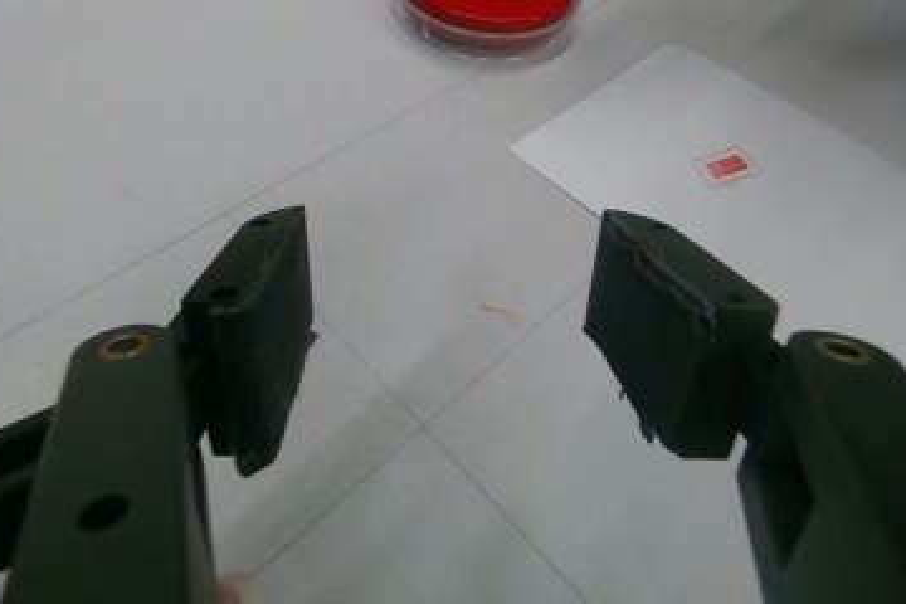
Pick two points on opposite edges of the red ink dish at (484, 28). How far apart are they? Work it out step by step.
True size: about 6.4 cm
Edges: (411, 28), (564, 28)
Apparent size = 564 - 411 = 153 px
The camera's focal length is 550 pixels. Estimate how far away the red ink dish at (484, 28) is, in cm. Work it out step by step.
Distance from the camera = focal length * true size / apparent size = 550 * 6.4 / 153 = 23.0 cm
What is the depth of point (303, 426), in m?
0.138
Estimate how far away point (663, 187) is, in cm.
19.0
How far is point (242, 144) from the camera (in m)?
0.189
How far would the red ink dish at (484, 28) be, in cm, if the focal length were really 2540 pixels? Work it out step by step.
Distance from the camera = focal length * true size / apparent size = 2540 * 6.4 / 153 = 106.2 cm
